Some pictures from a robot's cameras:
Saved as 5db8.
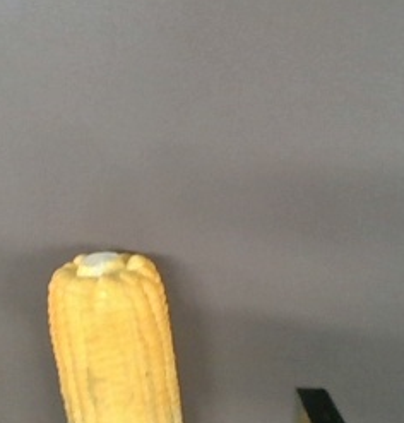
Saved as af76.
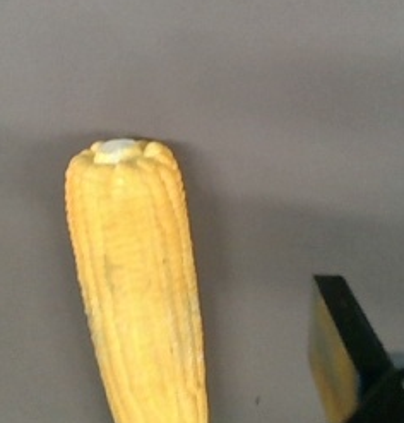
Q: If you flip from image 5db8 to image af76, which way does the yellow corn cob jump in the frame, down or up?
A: up
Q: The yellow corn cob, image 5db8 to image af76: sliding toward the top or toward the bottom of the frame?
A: toward the top
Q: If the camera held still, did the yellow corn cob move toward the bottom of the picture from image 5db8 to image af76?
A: no
